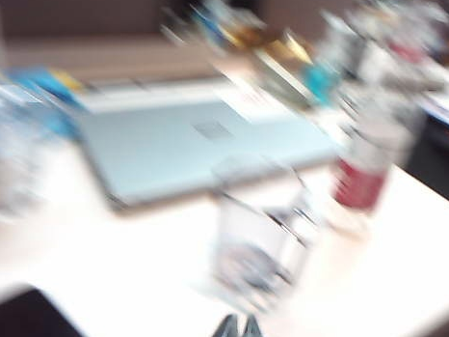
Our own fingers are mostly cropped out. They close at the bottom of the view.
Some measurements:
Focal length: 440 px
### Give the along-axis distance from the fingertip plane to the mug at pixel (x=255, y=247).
approximately 219 mm

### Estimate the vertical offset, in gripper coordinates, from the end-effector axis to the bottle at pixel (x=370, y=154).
133 mm down

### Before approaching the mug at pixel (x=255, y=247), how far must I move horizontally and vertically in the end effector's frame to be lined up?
16 mm left; 165 mm down

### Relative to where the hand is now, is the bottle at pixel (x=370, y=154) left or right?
right

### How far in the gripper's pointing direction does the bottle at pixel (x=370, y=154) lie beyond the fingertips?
approximately 324 mm

